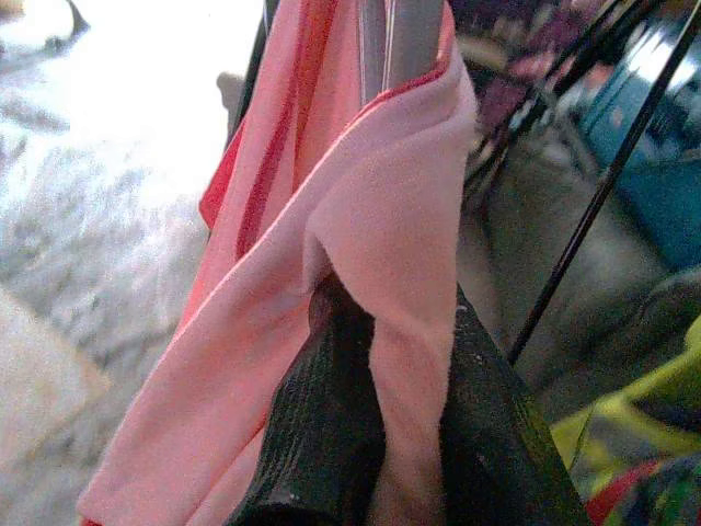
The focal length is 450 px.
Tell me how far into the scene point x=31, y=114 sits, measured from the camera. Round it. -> around 110 centimetres
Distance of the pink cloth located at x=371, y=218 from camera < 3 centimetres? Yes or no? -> no
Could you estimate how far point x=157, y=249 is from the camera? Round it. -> around 93 centimetres
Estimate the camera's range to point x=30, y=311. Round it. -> around 77 centimetres
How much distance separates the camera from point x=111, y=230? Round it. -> around 93 centimetres
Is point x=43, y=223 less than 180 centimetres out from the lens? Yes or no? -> yes
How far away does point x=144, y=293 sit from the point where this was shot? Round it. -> around 85 centimetres
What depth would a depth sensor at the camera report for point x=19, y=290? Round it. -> around 79 centimetres
